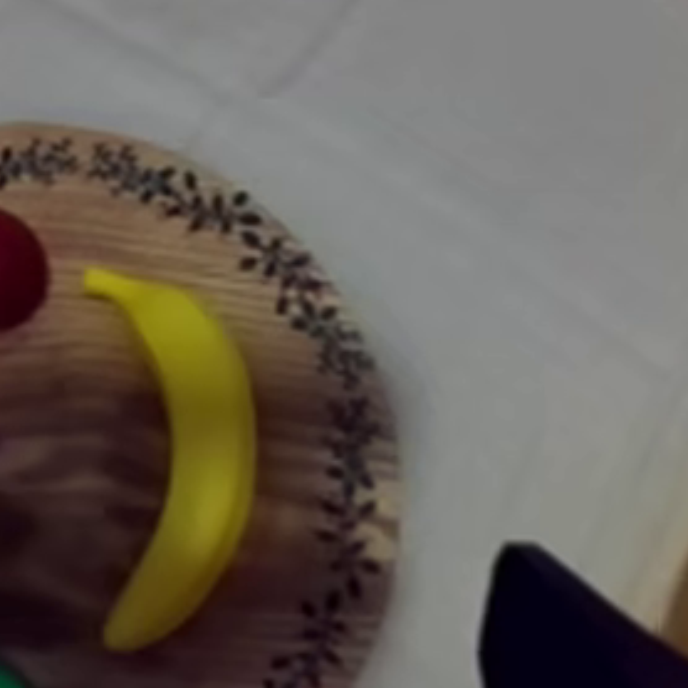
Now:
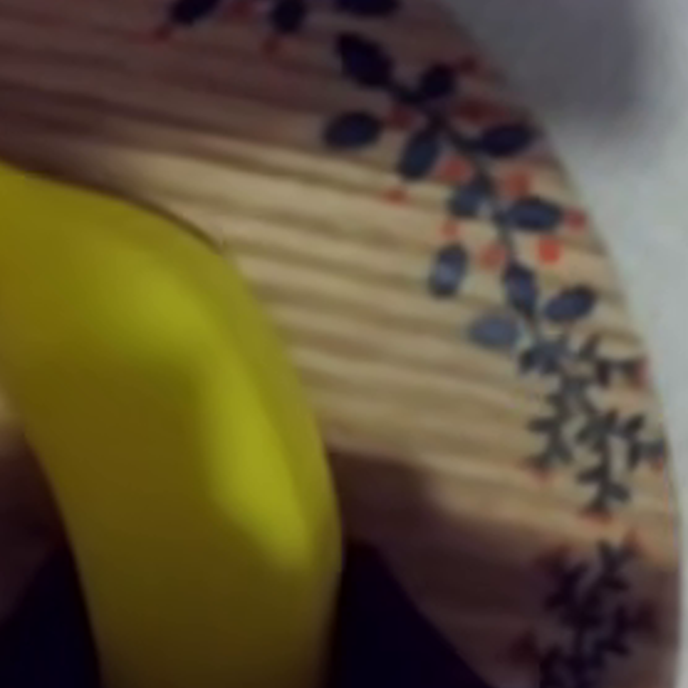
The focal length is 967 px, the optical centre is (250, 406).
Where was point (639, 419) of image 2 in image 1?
[361, 352]
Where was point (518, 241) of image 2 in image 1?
[307, 293]
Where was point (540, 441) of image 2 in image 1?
[321, 361]
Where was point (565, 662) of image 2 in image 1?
[343, 445]
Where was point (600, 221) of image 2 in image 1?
[348, 292]
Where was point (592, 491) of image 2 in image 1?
[343, 378]
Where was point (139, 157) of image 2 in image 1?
[177, 274]
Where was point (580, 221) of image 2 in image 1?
[329, 285]
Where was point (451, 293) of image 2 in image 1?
[284, 312]
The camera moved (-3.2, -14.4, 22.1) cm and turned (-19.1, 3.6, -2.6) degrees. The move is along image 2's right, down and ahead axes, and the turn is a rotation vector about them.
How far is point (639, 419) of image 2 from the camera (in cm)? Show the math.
Same point in image 1: (361, 352)
Lens distortion: too large to triangulate
Estimated depth ≈ 13.1 cm
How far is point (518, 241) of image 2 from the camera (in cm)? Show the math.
Same point in image 1: (307, 293)
Lens distortion: too large to triangulate
Estimated depth ≈ 12.5 cm
